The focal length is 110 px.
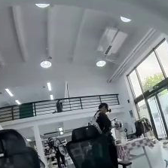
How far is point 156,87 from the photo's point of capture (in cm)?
481.1

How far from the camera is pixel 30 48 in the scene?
6.668m

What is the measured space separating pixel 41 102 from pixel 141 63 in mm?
5935

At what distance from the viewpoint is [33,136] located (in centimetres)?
598.0

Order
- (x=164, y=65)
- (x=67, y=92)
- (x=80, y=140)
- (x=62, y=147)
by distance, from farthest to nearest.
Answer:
1. (x=67, y=92)
2. (x=164, y=65)
3. (x=62, y=147)
4. (x=80, y=140)

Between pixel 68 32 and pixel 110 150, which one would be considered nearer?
pixel 110 150

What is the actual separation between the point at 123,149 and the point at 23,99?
6904 mm

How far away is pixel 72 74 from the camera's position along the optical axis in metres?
7.717

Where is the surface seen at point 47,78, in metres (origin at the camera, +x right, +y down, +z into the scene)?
(-2.203, -0.364, 7.477)

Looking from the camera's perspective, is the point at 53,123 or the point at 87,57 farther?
the point at 87,57

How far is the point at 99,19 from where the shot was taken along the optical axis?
513.0 centimetres

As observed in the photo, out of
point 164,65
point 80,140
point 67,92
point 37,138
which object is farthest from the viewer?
point 67,92

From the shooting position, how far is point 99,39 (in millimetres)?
6214

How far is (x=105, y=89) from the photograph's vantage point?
24.749 ft

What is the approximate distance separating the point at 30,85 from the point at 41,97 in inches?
37.32

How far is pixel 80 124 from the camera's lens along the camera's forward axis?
21.702ft

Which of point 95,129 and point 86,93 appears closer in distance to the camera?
point 95,129

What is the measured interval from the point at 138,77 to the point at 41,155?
6692 mm

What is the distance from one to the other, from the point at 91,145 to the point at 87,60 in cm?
679.0

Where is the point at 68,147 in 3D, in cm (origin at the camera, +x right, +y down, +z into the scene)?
(-21.9, 73.3, 125.1)

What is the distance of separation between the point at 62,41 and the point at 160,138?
23.585 ft

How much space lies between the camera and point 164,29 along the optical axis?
5.256ft

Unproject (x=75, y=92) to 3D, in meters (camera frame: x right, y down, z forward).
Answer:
(-0.514, 0.498, 7.344)
